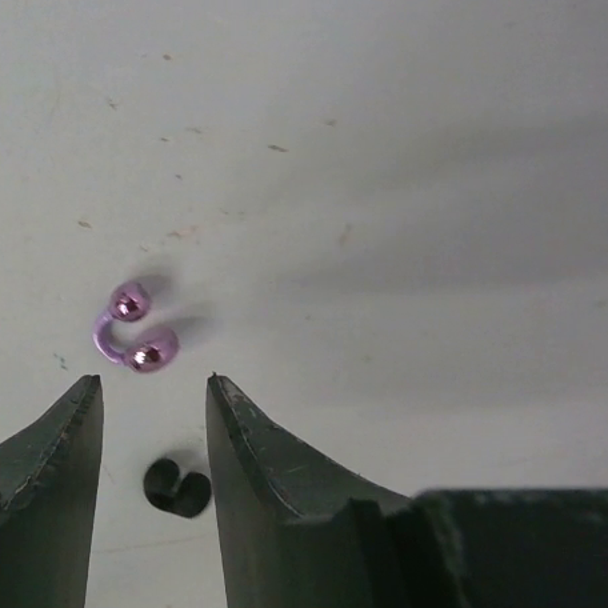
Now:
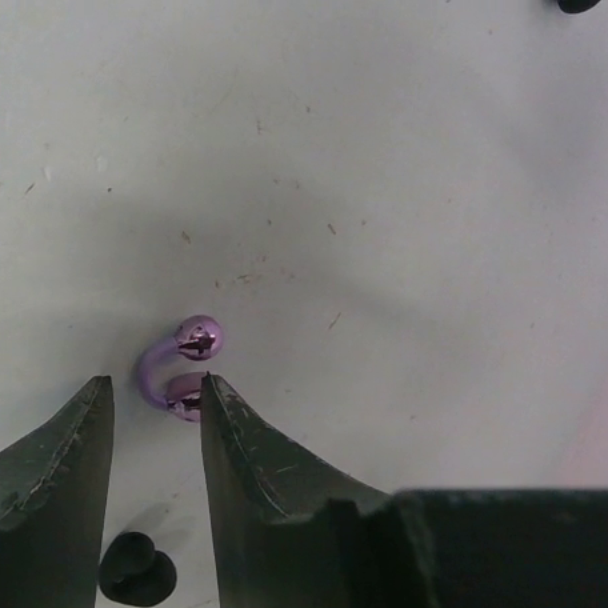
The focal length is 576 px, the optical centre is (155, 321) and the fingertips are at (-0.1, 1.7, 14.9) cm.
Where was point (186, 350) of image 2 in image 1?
[127, 312]
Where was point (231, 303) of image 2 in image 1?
[171, 258]
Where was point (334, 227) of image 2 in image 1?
[280, 146]
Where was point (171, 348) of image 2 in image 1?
[113, 313]
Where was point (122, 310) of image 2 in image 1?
[55, 295]
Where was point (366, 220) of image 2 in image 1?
[330, 120]
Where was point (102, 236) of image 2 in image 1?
[5, 250]
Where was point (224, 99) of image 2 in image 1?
[58, 103]
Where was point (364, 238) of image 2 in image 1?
[337, 136]
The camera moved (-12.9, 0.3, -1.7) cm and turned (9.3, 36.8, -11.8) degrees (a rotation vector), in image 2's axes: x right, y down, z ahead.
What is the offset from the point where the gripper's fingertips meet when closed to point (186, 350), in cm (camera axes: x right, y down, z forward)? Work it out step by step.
Same point in image 1: (127, 312)
Lens distortion: small
Without the rotation = (127, 312) rotated by (-9.3, -36.8, 11.8) degrees = (-330, 366)
Shift in x = -330 - 186 = -516 px
Pixels from centre = -330 - 155 = -485 px
Depth = (focal length · move right - pixels from centre · move ahead) / shift = (576 · (-12.9) - (-485) · (-1.7)) / (-516) = (-7430.4 - 824.5) / (-516) = -8254.9 / (-516) = 16.0 cm
Right of the camera = (x - centre x) · depth / focal length = (186 - 155) · 16.0 / 576 = 0.9 cm
Down from the camera = (y - centre y) · depth / focal length = (350 - 321) · 16.0 / 576 = 0.8 cm
Offset = (right, down, depth) - fingertips = (0.9, 0.8, 16.0) - (-0.1, 1.7, 14.9) = (1.0, -0.9, 1.1) cm
Would the fingertips close on that exact spot? maybe
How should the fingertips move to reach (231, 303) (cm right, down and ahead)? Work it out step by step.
Same point in image 1: (171, 258)
Lens distortion: small
Without the rotation = (171, 258) rotated by (-9.3, -36.8, 11.8) degrees = (-242, 312)
Shift in x = -242 - 231 = -473 px
Pixels from centre = -242 - 155 = -397 px
Depth = (focal length · move right - pixels from centre · move ahead) / shift = (576 · (-12.9) - (-397) · (-1.7)) / (-473) = (-7430.4 - 674.9) / (-473) = -8105.3 / (-473) = 17.1 cm
Right of the camera = (x - centre x) · depth / focal length = (231 - 155) · 17.1 / 576 = 2.3 cm
Down from the camera = (y - centre y) · depth / focal length = (303 - 321) · 17.1 / 576 = -0.5 cm
Offset = (right, down, depth) - fingertips = (2.3, -0.5, 17.1) - (-0.1, 1.7, 14.9) = (2.4, -2.2, 2.2) cm
Would the fingertips close on that exact spot? no
